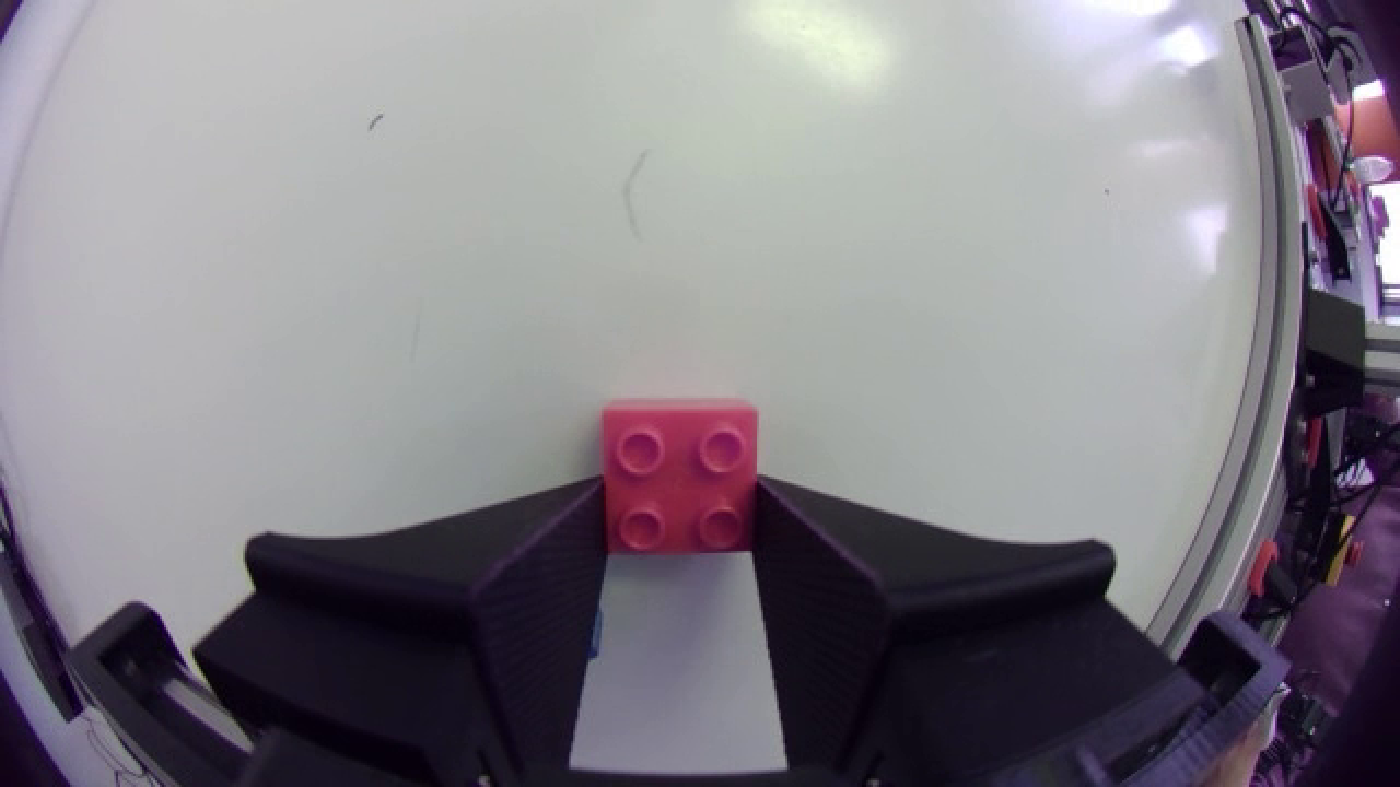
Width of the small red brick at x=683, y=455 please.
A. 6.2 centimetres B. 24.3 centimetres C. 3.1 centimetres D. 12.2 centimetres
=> C
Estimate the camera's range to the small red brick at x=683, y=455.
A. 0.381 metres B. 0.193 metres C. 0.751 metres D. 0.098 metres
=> D
